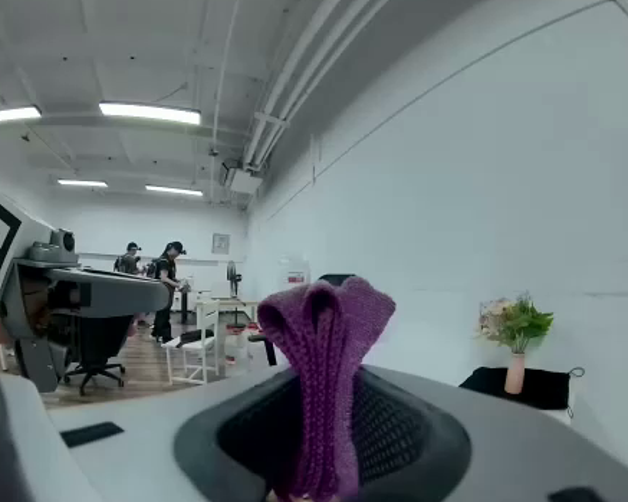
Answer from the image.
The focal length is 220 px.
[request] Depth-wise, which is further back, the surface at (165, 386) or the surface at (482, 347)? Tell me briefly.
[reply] The surface at (165, 386), it's more distant.
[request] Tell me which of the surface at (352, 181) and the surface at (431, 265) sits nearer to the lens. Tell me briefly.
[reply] The surface at (431, 265) is in front.
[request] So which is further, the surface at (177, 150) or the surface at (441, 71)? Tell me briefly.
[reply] The surface at (177, 150) is more distant.
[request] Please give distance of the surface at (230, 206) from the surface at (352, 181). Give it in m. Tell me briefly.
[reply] 4.19 m
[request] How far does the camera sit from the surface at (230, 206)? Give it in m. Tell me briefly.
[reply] Roughly 5.05 m.
